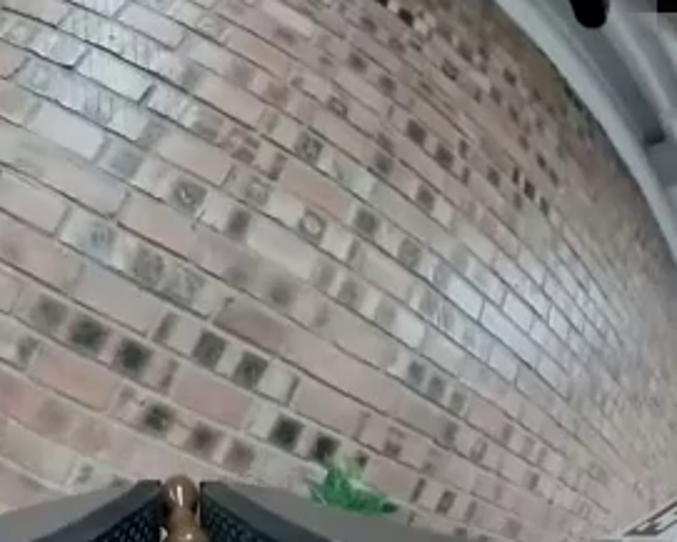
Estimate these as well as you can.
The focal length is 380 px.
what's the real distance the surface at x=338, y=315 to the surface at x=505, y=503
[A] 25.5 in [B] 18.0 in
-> A
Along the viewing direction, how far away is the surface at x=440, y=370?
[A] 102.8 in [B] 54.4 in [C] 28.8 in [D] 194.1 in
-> C
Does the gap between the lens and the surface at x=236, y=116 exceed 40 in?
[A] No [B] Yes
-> A
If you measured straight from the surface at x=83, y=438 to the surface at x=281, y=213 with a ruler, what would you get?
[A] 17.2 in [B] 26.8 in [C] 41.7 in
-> A
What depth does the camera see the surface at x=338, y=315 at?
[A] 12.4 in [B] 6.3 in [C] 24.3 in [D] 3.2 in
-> C
